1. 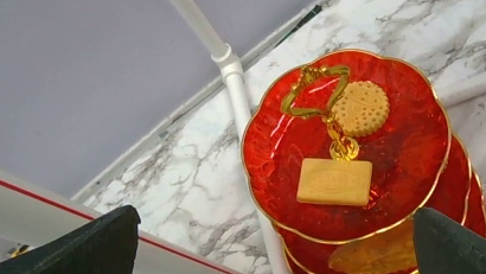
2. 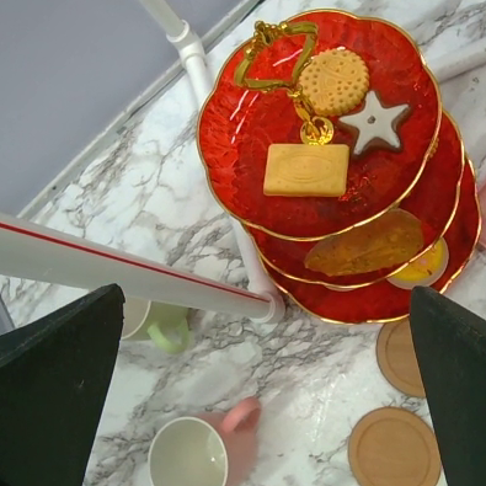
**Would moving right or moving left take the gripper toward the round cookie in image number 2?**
right

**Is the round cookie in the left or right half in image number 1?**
right

